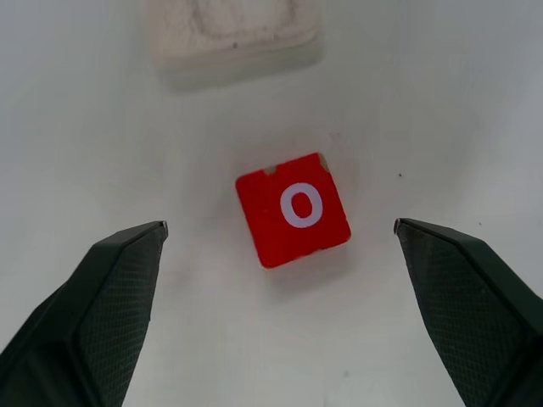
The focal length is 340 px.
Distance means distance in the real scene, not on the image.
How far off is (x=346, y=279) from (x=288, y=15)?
0.319 feet

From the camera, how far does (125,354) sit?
7.3 cm

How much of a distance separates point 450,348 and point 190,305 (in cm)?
7.1

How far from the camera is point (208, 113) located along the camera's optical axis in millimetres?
119

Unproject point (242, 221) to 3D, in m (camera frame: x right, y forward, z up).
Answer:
(-0.008, 0.113, -0.006)

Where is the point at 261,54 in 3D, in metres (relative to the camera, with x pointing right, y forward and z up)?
(-0.002, 0.123, 0.055)

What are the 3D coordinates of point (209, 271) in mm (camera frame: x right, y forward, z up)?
(-19, 109, -22)

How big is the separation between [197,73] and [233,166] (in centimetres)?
3.7

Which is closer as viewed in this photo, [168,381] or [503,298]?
[503,298]

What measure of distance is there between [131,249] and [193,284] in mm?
34

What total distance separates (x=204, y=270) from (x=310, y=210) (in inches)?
1.56

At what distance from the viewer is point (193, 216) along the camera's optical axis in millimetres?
113

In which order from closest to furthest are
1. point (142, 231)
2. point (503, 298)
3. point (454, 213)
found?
1. point (503, 298)
2. point (142, 231)
3. point (454, 213)

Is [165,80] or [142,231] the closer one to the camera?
[142,231]

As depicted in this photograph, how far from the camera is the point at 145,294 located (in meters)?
0.084

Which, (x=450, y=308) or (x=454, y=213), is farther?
(x=454, y=213)

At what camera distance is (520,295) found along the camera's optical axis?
0.061 metres

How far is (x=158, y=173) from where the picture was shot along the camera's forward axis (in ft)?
0.379

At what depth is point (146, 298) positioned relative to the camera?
85mm

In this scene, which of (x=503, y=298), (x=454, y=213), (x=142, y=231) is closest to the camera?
(x=503, y=298)

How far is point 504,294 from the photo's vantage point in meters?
0.061

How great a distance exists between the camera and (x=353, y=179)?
11.9 centimetres
